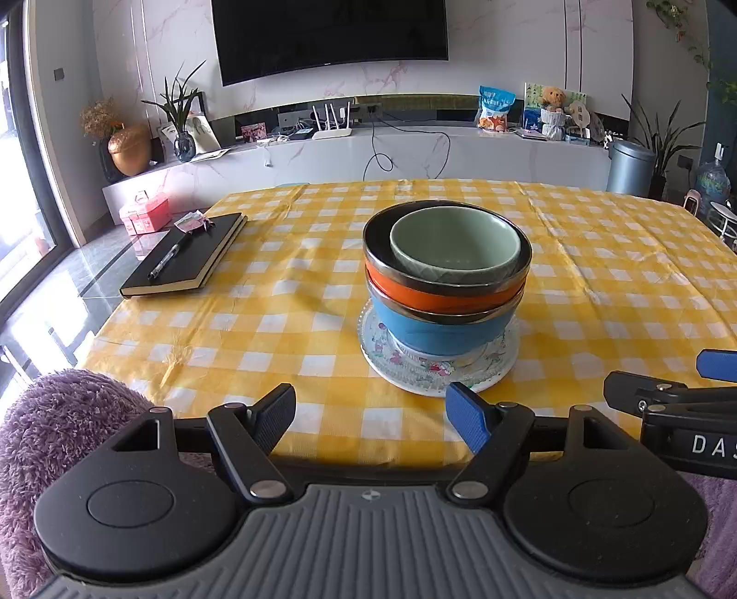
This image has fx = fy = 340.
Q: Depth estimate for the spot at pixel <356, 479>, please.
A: The distance from the camera to the spot at pixel <356, 479> is 21.9 cm.
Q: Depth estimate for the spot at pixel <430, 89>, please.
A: The distance from the camera to the spot at pixel <430, 89> is 151.6 cm.
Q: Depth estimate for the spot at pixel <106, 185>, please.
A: The distance from the camera to the spot at pixel <106, 185> is 176.0 cm.
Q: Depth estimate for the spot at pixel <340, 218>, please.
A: The distance from the camera to the spot at pixel <340, 218> is 53.5 cm.
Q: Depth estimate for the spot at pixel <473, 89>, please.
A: The distance from the camera to the spot at pixel <473, 89> is 148.3 cm.
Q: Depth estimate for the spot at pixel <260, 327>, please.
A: The distance from the camera to the spot at pixel <260, 327> is 34.6 cm.
